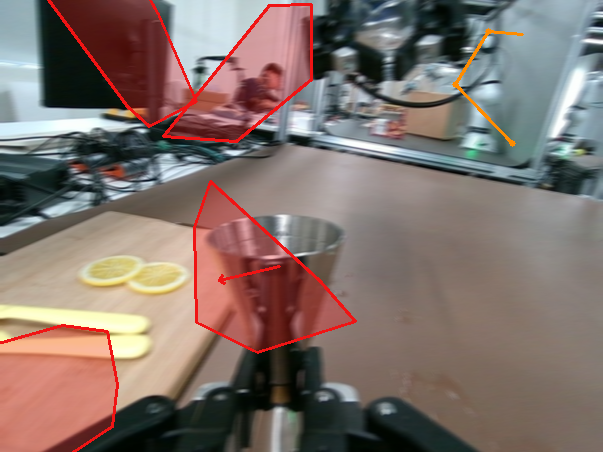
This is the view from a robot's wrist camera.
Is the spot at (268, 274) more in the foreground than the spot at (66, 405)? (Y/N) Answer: Y.
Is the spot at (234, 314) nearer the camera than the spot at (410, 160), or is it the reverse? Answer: The spot at (234, 314).
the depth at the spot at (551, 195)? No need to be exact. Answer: 126 centimeters.
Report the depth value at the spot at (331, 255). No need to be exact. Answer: 11 centimeters.
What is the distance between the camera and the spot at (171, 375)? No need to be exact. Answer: 25 centimeters.
